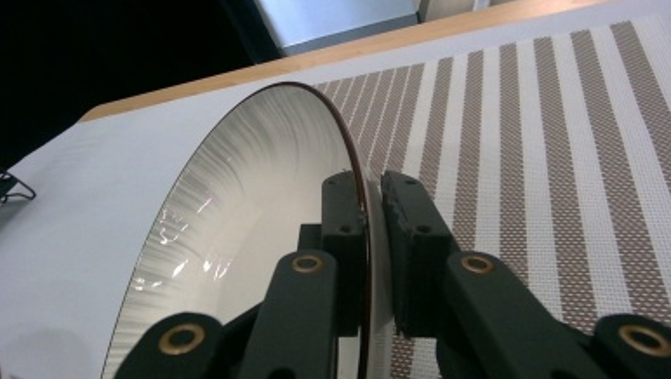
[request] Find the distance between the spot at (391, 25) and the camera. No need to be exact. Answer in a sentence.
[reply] The camera is separated from the spot at (391, 25) by 172 cm.
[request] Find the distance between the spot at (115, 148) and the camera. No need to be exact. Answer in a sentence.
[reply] The camera is separated from the spot at (115, 148) by 44 cm.
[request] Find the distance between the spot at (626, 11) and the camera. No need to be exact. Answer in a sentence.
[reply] The camera is separated from the spot at (626, 11) by 25 cm.
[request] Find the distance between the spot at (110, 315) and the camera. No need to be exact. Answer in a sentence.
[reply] The camera is separated from the spot at (110, 315) by 25 cm.
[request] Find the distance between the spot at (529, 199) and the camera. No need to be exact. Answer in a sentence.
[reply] The camera is separated from the spot at (529, 199) by 19 cm.
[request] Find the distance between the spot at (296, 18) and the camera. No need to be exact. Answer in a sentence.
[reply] The camera is separated from the spot at (296, 18) by 183 cm.
